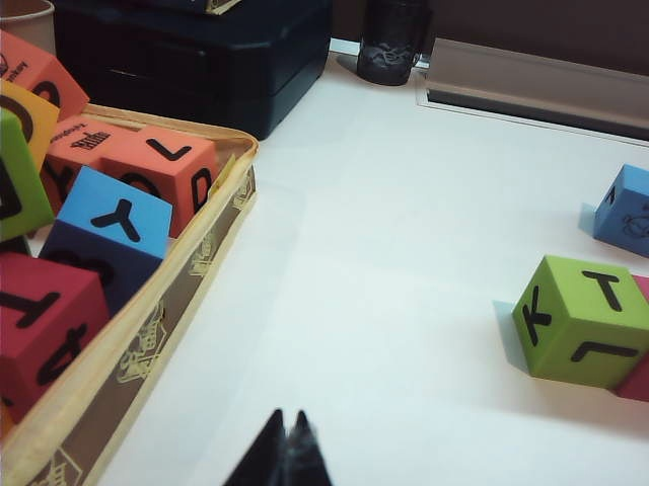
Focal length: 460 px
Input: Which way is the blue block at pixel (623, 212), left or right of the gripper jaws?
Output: Right
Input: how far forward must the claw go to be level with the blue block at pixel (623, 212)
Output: 270 mm
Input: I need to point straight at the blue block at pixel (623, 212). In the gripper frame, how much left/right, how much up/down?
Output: Right 236 mm; down 76 mm
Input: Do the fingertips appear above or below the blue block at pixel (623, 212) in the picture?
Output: Below
